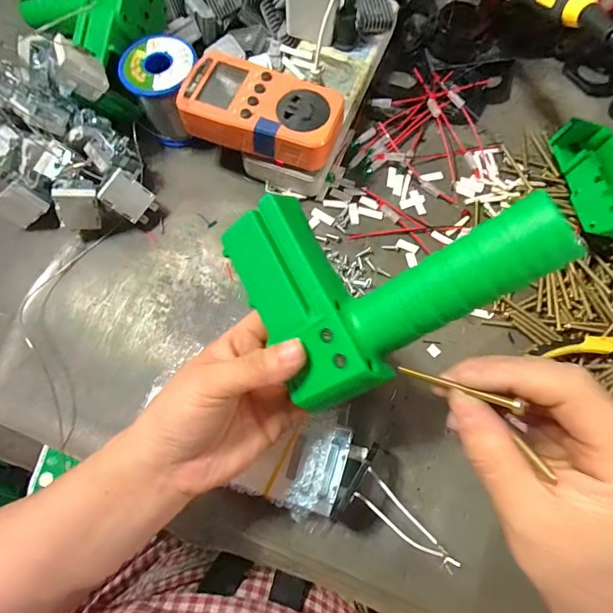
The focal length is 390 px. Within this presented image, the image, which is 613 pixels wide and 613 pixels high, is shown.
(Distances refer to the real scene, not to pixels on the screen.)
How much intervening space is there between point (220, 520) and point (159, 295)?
0.181m

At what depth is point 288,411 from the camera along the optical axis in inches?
9.35

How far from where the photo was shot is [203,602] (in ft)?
0.853

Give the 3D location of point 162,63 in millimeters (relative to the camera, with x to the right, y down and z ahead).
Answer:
(-121, -205, 331)

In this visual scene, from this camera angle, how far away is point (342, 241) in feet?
1.136

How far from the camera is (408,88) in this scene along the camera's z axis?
1.290 feet

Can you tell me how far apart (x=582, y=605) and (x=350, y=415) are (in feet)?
0.542

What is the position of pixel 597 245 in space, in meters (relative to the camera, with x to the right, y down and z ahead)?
(0.243, -0.051, 0.328)

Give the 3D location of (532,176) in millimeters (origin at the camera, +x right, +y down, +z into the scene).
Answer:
(207, -119, 360)

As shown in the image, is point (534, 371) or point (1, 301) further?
point (1, 301)

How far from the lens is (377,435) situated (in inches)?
11.68

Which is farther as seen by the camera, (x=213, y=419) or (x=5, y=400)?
(x=5, y=400)

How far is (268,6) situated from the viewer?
38.6 centimetres

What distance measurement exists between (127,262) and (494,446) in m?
0.313

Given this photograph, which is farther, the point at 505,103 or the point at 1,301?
the point at 505,103

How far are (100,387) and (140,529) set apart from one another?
13.3 centimetres

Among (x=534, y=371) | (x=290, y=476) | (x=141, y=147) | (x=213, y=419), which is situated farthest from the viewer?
(x=141, y=147)

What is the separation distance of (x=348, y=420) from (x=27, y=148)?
0.345 m

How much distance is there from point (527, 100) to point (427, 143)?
11.8 centimetres

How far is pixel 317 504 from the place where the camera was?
0.258 m

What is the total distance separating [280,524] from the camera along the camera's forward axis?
0.919ft

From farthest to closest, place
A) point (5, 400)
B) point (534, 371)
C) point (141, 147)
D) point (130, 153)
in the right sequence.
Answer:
point (141, 147)
point (130, 153)
point (5, 400)
point (534, 371)

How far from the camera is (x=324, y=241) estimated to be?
13.56 inches
